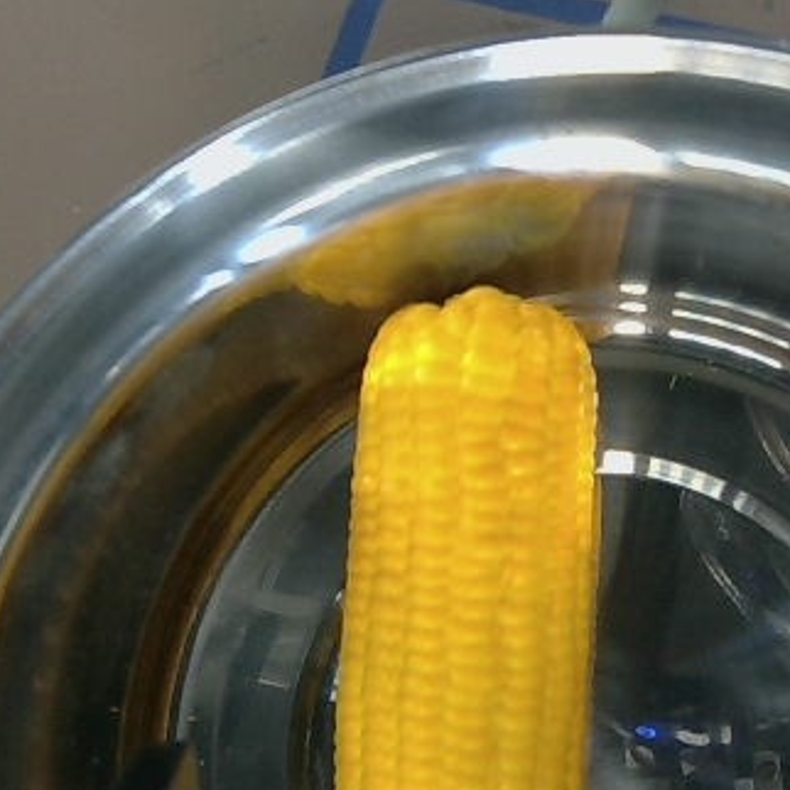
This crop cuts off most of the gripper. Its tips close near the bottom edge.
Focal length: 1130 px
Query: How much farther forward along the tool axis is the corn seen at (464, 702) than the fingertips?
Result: The approach depth from the fingertips to the corn seen at (464, 702) is about 37 millimetres.
